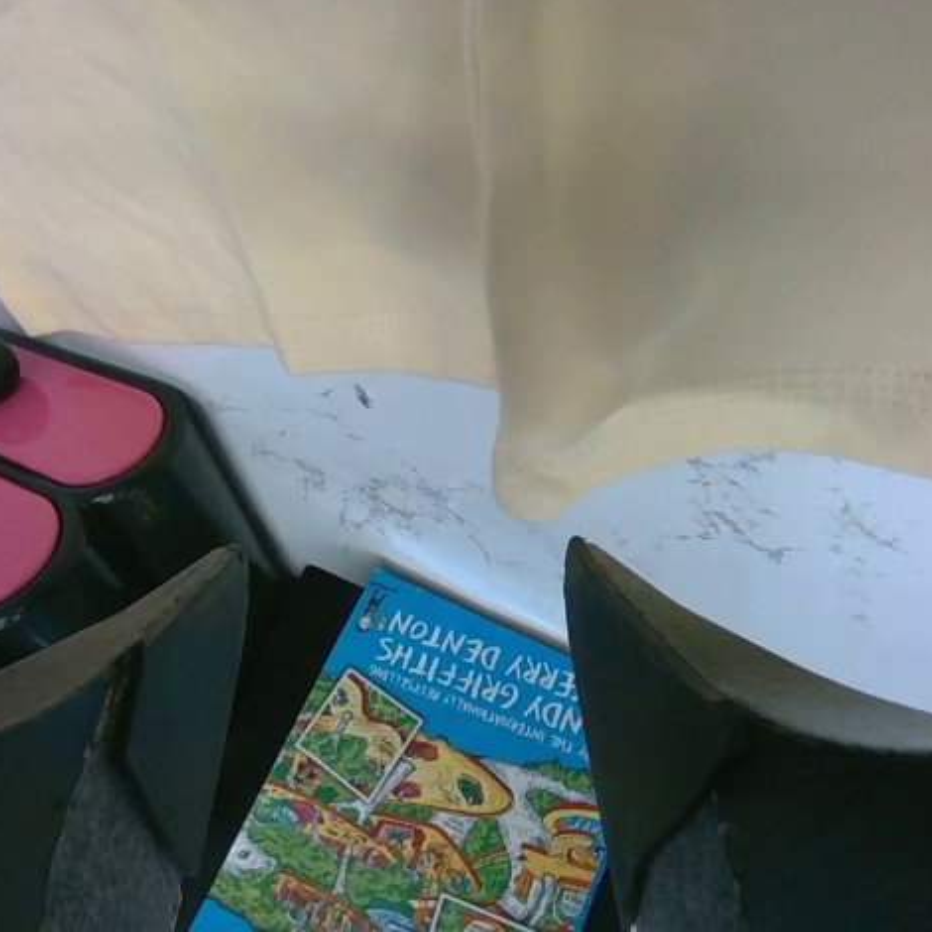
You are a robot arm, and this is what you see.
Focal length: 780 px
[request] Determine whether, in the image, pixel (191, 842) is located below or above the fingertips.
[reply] Below
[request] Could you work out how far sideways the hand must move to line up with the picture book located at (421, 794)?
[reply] Right 0.5 centimeters
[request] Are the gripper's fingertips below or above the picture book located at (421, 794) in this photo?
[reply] Above
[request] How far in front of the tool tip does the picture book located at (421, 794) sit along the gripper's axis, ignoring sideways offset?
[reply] 1.2 centimeters
